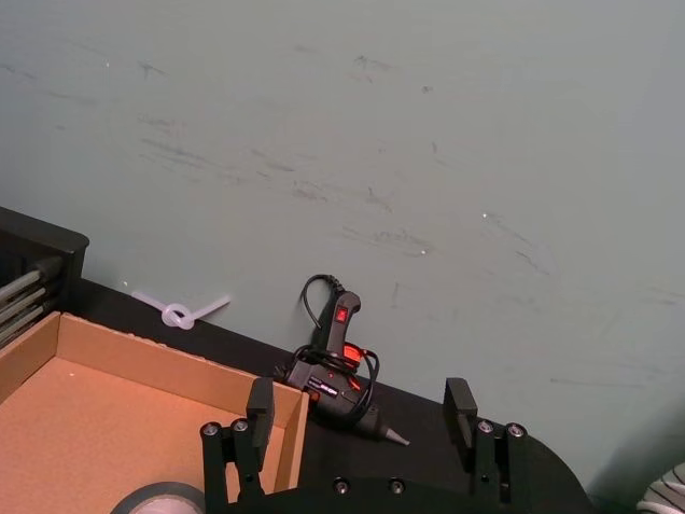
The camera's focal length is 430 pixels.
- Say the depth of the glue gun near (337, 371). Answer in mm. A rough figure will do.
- 364 millimeters
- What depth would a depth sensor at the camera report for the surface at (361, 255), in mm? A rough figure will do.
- 399 millimeters
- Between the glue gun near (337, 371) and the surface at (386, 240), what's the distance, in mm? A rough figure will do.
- 125 millimeters
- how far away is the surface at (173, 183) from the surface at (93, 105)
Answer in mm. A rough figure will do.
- 94 millimeters
